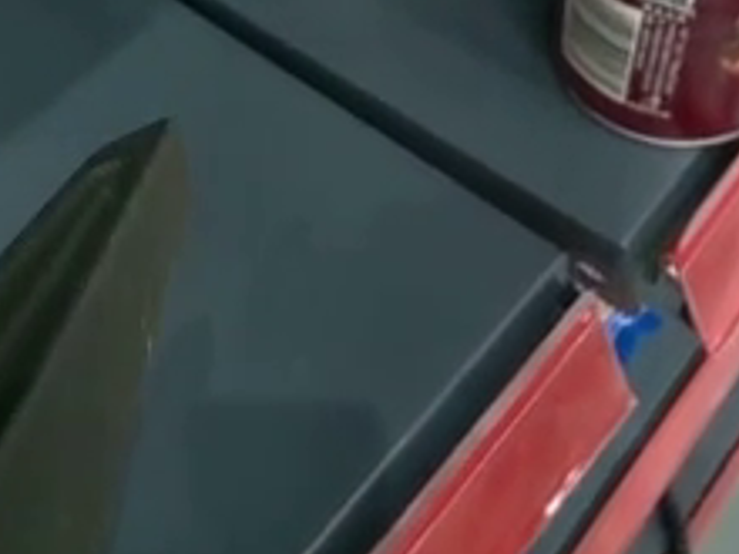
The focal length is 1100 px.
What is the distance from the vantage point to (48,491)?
96mm

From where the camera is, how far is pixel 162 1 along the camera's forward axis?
314mm

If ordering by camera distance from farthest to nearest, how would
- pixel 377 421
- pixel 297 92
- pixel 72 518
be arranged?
1. pixel 297 92
2. pixel 377 421
3. pixel 72 518

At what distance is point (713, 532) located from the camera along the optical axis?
1086mm

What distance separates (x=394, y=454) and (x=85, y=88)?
0.429 feet

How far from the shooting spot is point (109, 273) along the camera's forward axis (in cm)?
10.7

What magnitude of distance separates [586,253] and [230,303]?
0.280 feet

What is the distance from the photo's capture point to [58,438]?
0.098m

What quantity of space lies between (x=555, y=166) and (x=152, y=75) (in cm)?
10.9

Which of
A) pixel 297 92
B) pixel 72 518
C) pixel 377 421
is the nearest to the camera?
pixel 72 518

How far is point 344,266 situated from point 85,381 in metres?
0.166

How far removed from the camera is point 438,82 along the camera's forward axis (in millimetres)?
293

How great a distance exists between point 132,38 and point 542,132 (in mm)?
113

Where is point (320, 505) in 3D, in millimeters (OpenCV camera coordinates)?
(-9, 48, 238)

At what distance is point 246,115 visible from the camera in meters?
0.292

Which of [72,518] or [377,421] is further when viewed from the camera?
[377,421]

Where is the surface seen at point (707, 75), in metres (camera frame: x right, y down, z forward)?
(0.081, -0.048, 0.256)

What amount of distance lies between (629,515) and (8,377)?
2.011 feet

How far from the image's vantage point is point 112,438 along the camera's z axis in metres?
0.109

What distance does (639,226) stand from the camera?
267 millimetres

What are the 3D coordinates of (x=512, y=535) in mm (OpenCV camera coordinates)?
(34, 60, 259)

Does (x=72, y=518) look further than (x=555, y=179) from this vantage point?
No

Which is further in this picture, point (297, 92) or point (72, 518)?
point (297, 92)
